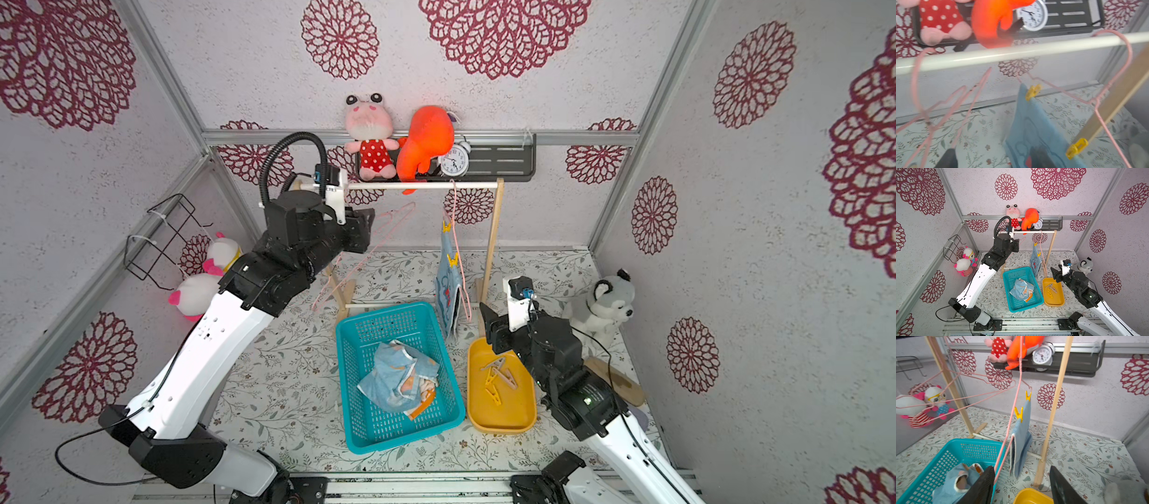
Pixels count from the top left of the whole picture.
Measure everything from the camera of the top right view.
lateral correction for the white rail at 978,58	left
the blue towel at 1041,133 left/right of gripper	right
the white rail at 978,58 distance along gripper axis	3.1 inches
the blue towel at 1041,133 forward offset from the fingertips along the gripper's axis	8.4 inches
